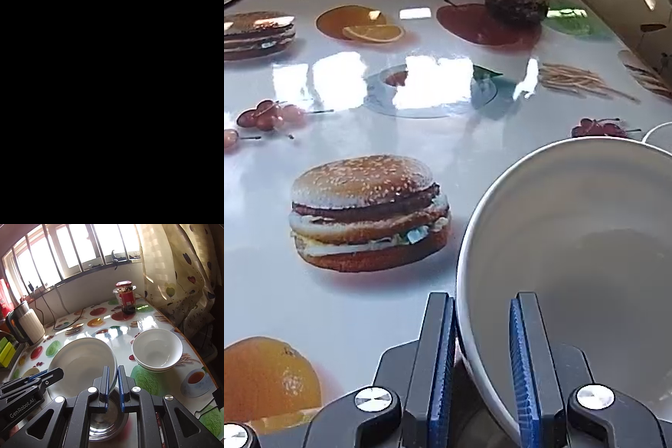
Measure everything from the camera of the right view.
Estimate how far from the lens the spot at pixel (587, 250) is. [mm]

about 153 millimetres

how much behind the spot at pixel (555, 440) is the spot at pixel (404, 150)
[mm]

about 231 millimetres

Report the depth value at the spot at pixel (370, 316). [mm]

about 233 millimetres

Between the spot at pixel (509, 244) and the spot at pixel (366, 96), what's closest to the camera?

the spot at pixel (509, 244)

